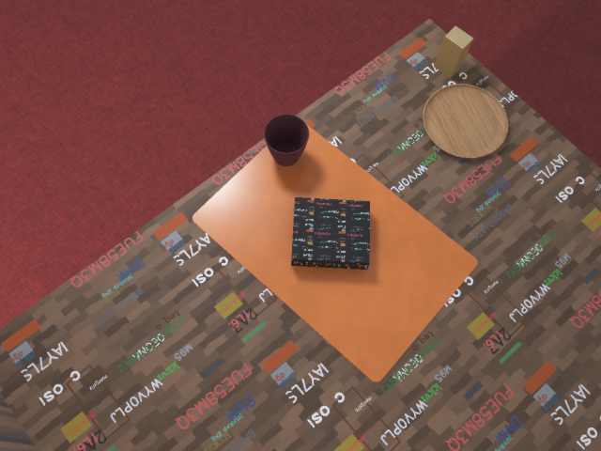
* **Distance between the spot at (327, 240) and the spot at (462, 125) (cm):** 35.1
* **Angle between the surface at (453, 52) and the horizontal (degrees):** 90
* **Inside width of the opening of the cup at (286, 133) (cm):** 7.4
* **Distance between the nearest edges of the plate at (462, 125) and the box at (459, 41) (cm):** 2.0
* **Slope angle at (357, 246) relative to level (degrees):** 0
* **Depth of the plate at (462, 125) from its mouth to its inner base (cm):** 0.9
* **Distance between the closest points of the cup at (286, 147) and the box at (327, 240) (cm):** 6.7
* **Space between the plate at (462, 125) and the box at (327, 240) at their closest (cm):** 17.7
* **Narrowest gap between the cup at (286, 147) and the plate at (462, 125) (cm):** 22.5
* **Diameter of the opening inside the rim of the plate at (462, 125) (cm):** 15.2
